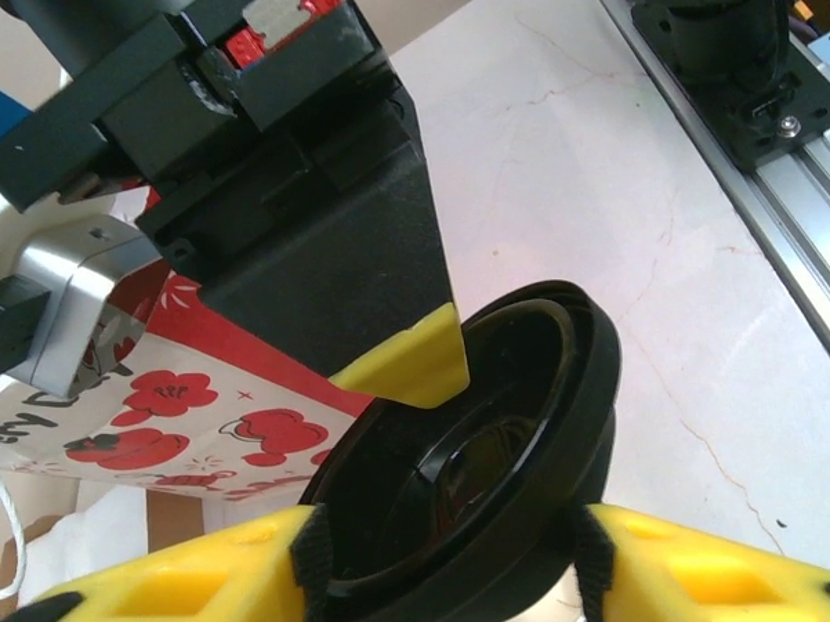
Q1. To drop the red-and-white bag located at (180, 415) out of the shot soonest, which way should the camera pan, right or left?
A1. right

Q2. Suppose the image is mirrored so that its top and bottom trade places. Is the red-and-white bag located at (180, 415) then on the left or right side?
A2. left

